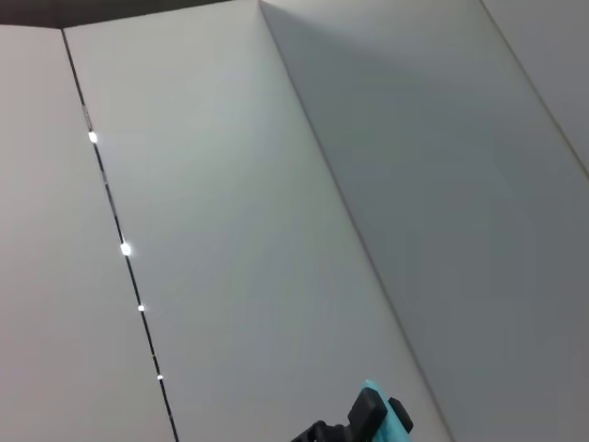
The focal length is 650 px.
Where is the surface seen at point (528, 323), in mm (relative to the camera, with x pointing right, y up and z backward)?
(255, -112, -715)

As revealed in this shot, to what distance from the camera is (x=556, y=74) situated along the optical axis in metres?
0.622

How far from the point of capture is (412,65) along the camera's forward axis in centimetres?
81.0

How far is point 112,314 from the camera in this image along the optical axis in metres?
0.879

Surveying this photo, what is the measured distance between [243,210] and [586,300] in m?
0.513

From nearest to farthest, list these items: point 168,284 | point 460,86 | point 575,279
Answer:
point 575,279, point 460,86, point 168,284

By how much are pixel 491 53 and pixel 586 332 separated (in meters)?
0.300

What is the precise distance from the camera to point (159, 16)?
1.127 meters

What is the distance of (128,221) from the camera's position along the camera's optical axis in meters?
0.946

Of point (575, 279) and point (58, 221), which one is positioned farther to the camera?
point (58, 221)

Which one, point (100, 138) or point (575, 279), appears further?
point (100, 138)

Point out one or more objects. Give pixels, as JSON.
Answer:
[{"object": "distant scissors", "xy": [391, 441]}]

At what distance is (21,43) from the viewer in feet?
3.419

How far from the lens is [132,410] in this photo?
0.833m

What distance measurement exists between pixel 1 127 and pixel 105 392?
42.7cm

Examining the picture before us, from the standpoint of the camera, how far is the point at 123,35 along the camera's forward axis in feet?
3.589

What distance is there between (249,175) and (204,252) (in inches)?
5.96

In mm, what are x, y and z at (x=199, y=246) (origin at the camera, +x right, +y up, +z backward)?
(-140, -37, -951)
